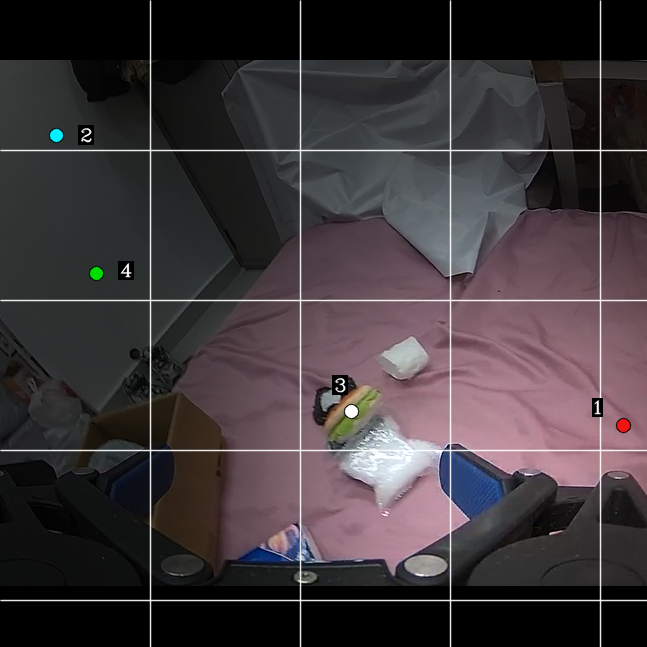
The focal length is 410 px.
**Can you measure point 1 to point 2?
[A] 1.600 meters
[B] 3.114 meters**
A

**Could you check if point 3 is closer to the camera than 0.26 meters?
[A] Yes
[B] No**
B

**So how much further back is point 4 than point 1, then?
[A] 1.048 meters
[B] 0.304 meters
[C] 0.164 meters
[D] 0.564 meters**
A

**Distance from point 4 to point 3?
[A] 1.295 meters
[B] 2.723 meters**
A

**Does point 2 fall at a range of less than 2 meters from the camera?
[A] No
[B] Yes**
B

